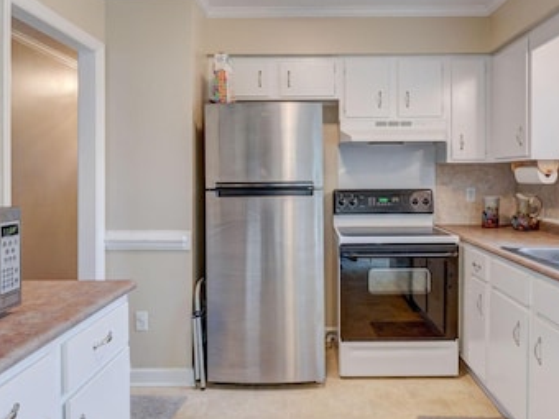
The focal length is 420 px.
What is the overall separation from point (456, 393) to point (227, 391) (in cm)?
137

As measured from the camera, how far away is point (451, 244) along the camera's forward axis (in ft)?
8.43

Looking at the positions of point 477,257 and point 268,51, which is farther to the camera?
point 268,51

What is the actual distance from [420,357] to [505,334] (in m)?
0.69

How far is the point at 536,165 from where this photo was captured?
256cm

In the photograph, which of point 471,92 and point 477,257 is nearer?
point 477,257

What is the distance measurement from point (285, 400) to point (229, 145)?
5.06 feet

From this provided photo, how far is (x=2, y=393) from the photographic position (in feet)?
3.20

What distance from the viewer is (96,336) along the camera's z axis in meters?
1.36

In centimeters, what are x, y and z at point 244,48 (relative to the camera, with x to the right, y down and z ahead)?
(-23, -113, 292)

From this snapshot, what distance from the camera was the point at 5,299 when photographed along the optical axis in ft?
4.05

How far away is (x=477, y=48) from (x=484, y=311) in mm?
1794

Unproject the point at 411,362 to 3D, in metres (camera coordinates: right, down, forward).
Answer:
(0.86, 0.96, 2.69)

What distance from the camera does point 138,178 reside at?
271 centimetres

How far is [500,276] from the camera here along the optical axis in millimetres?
2159

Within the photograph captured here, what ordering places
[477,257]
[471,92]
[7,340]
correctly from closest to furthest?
[7,340], [477,257], [471,92]

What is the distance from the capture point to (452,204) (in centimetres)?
317

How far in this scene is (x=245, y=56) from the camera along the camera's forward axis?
296 cm

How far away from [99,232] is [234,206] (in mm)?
830

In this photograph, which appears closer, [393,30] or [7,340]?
[7,340]

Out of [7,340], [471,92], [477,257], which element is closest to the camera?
[7,340]

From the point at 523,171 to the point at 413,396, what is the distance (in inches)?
62.5

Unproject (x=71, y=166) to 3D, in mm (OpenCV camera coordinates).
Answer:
(-2033, -442, 4369)
